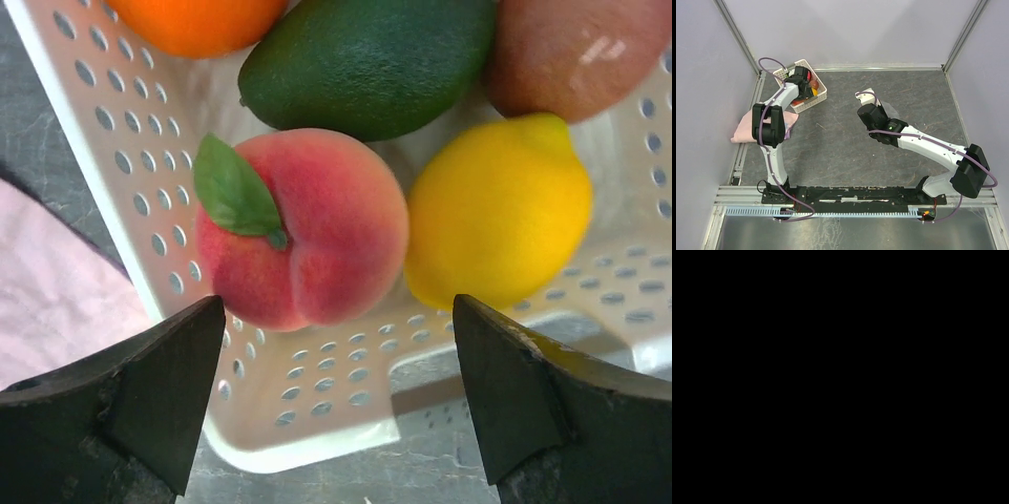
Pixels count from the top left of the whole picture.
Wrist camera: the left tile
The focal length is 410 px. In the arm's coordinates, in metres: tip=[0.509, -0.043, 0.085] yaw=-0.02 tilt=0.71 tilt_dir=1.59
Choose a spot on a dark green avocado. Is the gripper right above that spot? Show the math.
Dark green avocado: pixel (368, 63)
Going straight down, the gripper lands at: (335, 304)
Error right in the image: about 0.011 m
Error up in the image: about 0.082 m
Image right, in the arm's axes = (cos(yaw), sin(yaw)) = (cos(-0.02), sin(-0.02)) = (1.000, -0.020)
Image up, in the arm's axes = (-sin(yaw), cos(yaw)) = (0.020, 1.000)
Move = error right * image right + error up * image up = 0.011 * (1.000, -0.020) + 0.082 * (0.020, 1.000) = (0.013, 0.082) m
New position = tip + move = (0.509, -0.043) + (0.013, 0.082) = (0.522, 0.039) m
Length of the move = sqrt(0.013^2 + 0.082^2) = 0.083 m
Lined up (within 0.02 m)? 0.083 >= 0.02, so no
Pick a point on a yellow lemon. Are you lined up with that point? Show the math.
Yellow lemon: pixel (499, 215)
Going straight down, the gripper lands at: (335, 304)
Error right in the image: about 0.056 m
Error up in the image: about 0.031 m
Image right, in the arm's axes = (cos(yaw), sin(yaw)) = (cos(-0.02), sin(-0.02)) = (1.000, -0.020)
Image up, in the arm's axes = (-sin(yaw), cos(yaw)) = (0.020, 1.000)
Move = error right * image right + error up * image up = 0.056 * (1.000, -0.020) + 0.031 * (0.020, 1.000) = (0.057, 0.030) m
New position = tip + move = (0.509, -0.043) + (0.057, 0.030) = (0.566, -0.013) m
Length of the move = sqrt(0.057^2 + 0.030^2) = 0.064 m
Lined up (within 0.02 m)? 0.064 >= 0.02, so no
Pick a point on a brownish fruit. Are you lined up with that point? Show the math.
Brownish fruit: pixel (578, 53)
Going straight down, the gripper lands at: (335, 304)
Error right in the image: about 0.081 m
Error up in the image: about 0.085 m
Image right, in the arm's axes = (cos(yaw), sin(yaw)) = (cos(-0.02), sin(-0.02)) = (1.000, -0.020)
Image up, in the arm's axes = (-sin(yaw), cos(yaw)) = (0.020, 1.000)
Move = error right * image right + error up * image up = 0.081 * (1.000, -0.020) + 0.085 * (0.020, 1.000) = (0.083, 0.083) m
New position = tip + move = (0.509, -0.043) + (0.083, 0.083) = (0.592, 0.040) m
Length of the move = sqrt(0.083^2 + 0.083^2) = 0.117 m
Lined up (within 0.02 m)? 0.117 >= 0.02, so no
